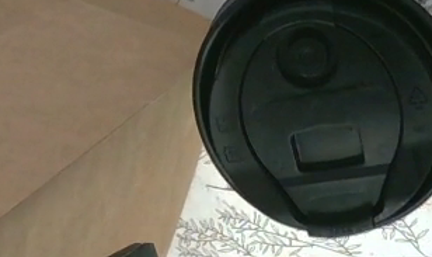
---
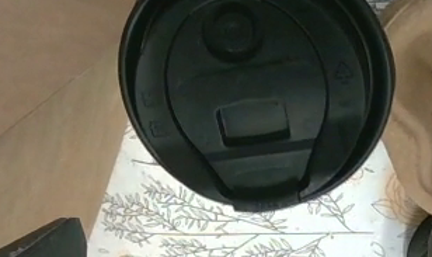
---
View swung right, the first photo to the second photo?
yes

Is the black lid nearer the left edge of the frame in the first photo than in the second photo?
no

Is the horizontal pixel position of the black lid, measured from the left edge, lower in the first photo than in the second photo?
no

